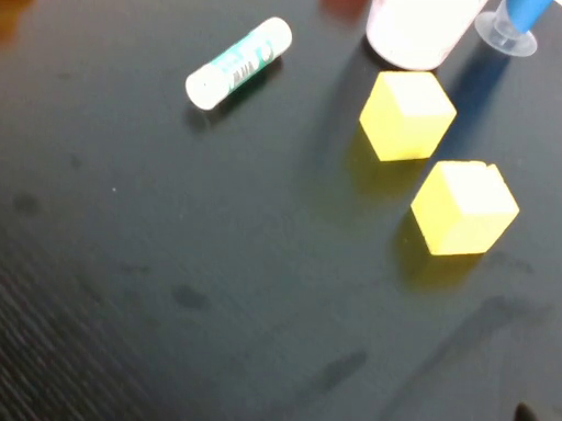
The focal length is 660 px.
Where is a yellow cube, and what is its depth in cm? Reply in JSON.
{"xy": [463, 207], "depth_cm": 33.2}
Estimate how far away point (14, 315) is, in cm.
26.6
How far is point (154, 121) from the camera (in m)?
0.355
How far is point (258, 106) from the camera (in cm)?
38.7
